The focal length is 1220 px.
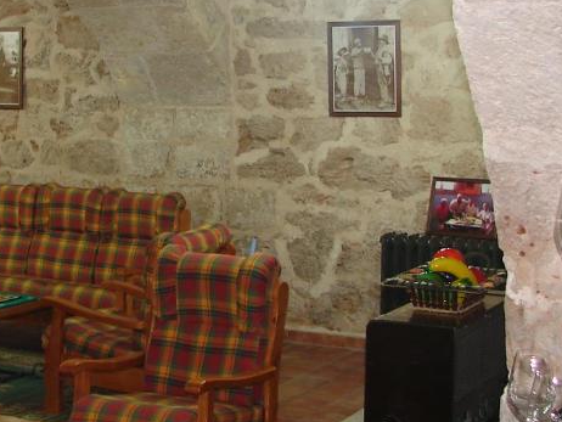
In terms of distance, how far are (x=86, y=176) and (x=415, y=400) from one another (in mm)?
5121

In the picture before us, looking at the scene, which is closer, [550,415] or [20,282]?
[550,415]

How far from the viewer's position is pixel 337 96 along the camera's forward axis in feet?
23.2

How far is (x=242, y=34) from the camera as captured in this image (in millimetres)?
7311

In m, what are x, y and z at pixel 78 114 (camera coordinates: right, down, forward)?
(-1.29, -0.61, 7.67)

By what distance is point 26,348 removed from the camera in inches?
271

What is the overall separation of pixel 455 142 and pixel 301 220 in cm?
105

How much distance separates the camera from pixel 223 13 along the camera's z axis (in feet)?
23.8

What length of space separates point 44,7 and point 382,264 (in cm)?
276

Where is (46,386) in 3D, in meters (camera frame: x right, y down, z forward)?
(-1.07, 0.80, 5.55)

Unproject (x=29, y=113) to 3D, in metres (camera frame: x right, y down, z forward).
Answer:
(-1.63, -0.63, 7.83)

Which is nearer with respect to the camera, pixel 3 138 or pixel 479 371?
pixel 479 371

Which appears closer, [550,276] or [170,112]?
[550,276]

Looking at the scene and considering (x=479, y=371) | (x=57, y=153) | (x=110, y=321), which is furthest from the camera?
(x=57, y=153)

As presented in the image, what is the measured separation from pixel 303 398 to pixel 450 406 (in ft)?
10.8

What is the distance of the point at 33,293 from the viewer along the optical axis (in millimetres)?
6340

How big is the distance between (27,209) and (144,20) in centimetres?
127

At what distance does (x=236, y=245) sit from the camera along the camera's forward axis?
7.47 meters

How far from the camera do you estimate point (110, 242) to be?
655 cm

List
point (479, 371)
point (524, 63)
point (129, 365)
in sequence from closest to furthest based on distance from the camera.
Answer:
point (524, 63), point (479, 371), point (129, 365)

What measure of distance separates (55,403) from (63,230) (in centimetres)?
139

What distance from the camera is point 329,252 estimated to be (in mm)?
7174

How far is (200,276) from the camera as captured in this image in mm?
4613
